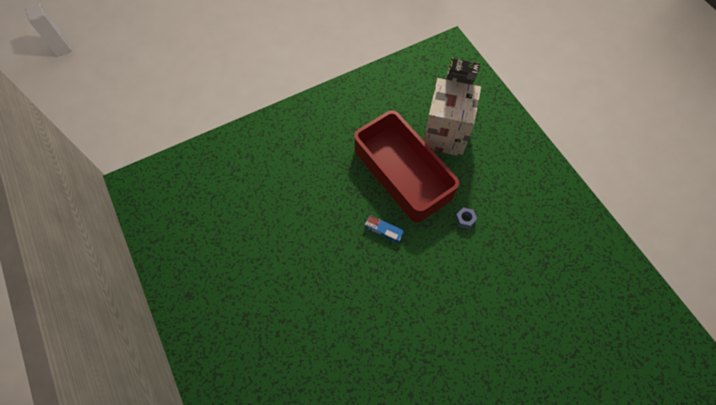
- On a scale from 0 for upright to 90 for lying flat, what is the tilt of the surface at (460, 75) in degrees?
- roughly 23°
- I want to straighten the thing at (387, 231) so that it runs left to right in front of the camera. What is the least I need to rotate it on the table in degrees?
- roughly 27°
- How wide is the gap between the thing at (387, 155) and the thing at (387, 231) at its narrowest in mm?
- roughly 29 millimetres
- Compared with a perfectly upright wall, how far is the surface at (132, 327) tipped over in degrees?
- roughly 0°
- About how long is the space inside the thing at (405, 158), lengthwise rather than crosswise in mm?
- roughly 190 millimetres
